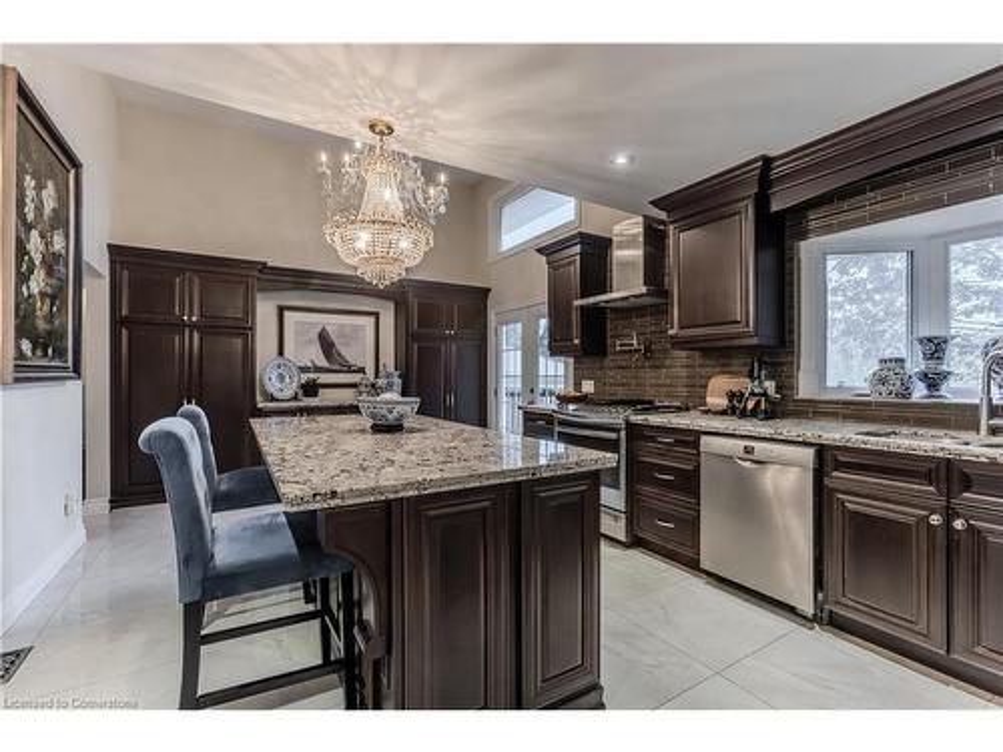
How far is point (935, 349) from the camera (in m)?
2.422
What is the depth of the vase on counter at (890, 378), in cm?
256.3
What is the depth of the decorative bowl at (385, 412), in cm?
236.7
